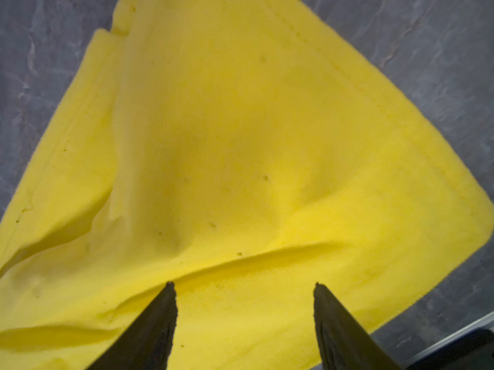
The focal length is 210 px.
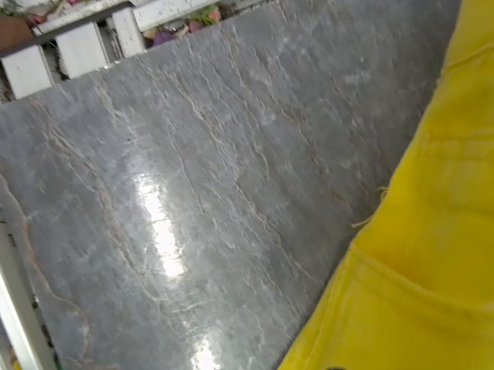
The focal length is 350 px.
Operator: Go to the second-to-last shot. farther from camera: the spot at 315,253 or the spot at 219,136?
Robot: spot at 315,253
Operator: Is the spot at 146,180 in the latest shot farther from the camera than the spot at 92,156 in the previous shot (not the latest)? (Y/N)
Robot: Y
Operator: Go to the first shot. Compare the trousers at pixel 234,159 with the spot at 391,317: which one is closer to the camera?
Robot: trousers at pixel 234,159
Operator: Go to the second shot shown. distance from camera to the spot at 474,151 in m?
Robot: 0.106
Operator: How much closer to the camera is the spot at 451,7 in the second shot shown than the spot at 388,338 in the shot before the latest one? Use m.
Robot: 0.030
